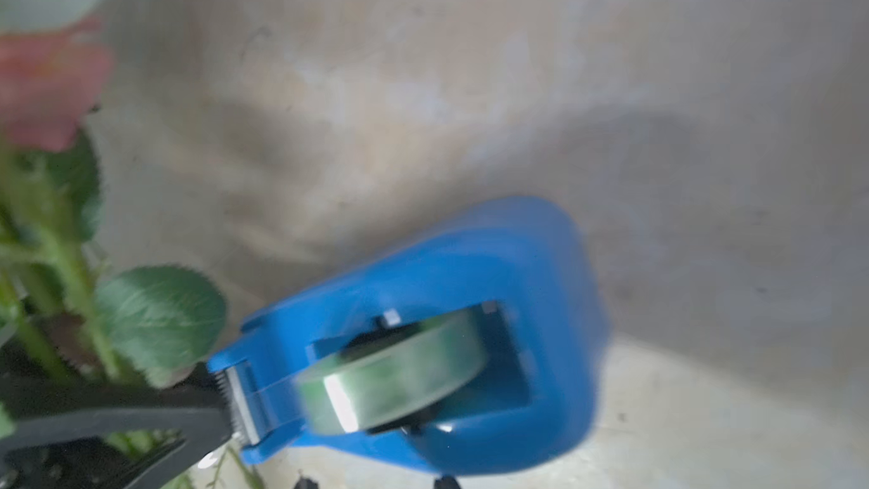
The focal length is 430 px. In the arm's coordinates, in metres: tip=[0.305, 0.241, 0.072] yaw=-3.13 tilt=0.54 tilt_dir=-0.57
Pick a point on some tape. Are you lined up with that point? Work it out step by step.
Tape: at (396, 380)
Spot straight below the gripper: (402, 446)
Error right in the image ≈ 0.002 m
Error up in the image ≈ 0.021 m
Image right, in the arm's axes = (cos(yaw), sin(yaw)) = (cos(-3.13), sin(-3.13)) = (-1.000, -0.012)
Image up, in the arm's axes = (-sin(yaw), cos(yaw)) = (0.012, -1.000)
Move = error right × image right + error up × image up = 0.002 × (-1.000, -0.012) + 0.021 × (0.012, -1.000) = (-0.002, -0.021) m
Goal = tip + move = (0.305, 0.241) + (-0.002, -0.021) = (0.303, 0.220) m
Length of the move = √((-0.002)² + (-0.021)²) = 0.021 m
Lined up (within 0.02 m)? 0.021 ≥ 0.02, so no
